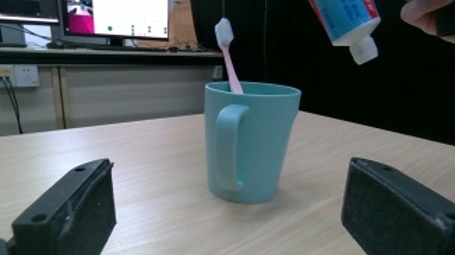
the toothbrush near (x=225, y=36) or the cap near (x=363, y=49) nearer camera ... the cap
depth reading for the mug near (x=250, y=117) ... 24.1 cm
width of the mug near (x=250, y=117) ... 7.1 cm
point-to-point distance the cap near (x=363, y=49)–the toothbrush near (x=225, y=36) ... 13.2 cm
